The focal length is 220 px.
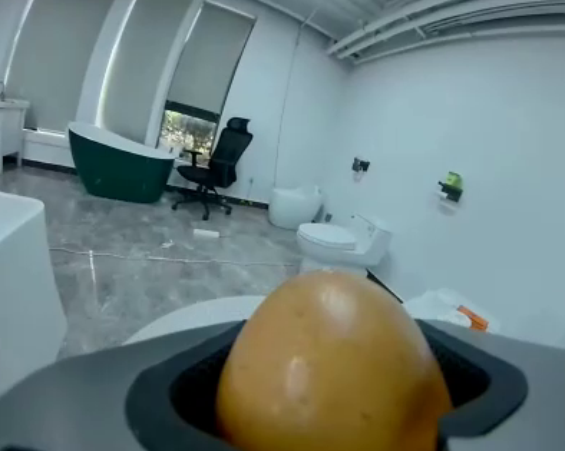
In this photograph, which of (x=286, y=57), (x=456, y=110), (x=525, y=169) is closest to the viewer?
(x=525, y=169)

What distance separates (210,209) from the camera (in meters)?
2.591

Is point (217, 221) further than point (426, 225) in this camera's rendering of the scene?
Yes

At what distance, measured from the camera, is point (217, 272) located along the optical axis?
1548 millimetres

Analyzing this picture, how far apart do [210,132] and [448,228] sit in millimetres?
2915

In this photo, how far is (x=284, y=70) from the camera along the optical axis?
255.2cm

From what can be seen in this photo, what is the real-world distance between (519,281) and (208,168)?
323.0 cm

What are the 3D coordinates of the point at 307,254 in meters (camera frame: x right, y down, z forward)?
(0.179, 0.211, 1.571)

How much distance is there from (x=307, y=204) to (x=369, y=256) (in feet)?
4.024

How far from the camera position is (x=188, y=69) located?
233.0cm

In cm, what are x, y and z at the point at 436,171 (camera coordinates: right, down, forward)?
(118.5, -43.3, 137.0)

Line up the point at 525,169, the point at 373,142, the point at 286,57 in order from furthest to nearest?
the point at 286,57 > the point at 373,142 > the point at 525,169

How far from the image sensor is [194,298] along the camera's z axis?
1245 mm

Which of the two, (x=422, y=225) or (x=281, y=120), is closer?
(x=422, y=225)

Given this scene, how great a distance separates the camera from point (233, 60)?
7.887 feet

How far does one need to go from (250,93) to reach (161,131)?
4.052 ft

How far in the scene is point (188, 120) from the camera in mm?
2627

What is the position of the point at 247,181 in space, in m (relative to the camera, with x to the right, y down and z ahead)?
(-0.497, -0.613, 3.018)

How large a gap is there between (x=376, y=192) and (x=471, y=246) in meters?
1.072

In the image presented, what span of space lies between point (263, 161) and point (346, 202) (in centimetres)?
131.5

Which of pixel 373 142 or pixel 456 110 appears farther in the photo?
pixel 373 142

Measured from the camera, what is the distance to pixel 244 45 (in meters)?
2.332

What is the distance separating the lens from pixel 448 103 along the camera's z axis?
4.225ft
